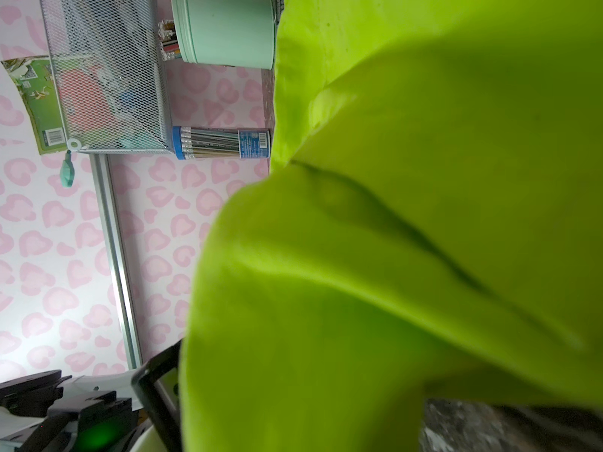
Which is the far one, the spot at (247, 114) or the spot at (42, 134)?
Answer:
The spot at (247, 114).
Which is the far one, the spot at (124, 169) or the spot at (56, 15)?
Answer:
The spot at (124, 169).
Which is the far one, the spot at (80, 294) or the spot at (105, 408)?
Answer:
The spot at (80, 294).
